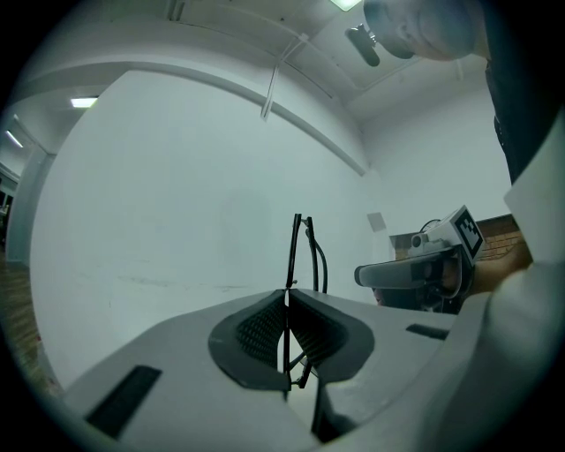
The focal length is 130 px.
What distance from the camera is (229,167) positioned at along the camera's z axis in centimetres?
54.3

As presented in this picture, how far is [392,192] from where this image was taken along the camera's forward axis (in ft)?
3.858

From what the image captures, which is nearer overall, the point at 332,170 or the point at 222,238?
the point at 222,238

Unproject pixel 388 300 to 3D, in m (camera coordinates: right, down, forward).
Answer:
(0.136, 0.098, 0.130)

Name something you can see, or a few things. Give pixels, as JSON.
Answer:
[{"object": "glasses", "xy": [292, 252]}]

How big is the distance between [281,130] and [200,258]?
0.852 m

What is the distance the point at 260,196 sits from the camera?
609mm

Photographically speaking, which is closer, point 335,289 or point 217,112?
point 217,112

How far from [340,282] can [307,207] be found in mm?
572

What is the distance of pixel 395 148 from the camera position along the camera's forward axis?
1.179 m

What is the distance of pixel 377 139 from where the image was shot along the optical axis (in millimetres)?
1371

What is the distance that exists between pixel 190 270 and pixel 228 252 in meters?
0.155

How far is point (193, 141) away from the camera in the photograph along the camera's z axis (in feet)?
1.511

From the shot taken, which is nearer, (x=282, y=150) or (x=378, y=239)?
(x=282, y=150)

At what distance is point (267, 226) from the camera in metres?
0.603

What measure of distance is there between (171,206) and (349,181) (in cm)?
129.5

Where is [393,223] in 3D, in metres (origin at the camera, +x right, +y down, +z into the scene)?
(1.116, -0.006, 1.125)

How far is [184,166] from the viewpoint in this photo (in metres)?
0.434
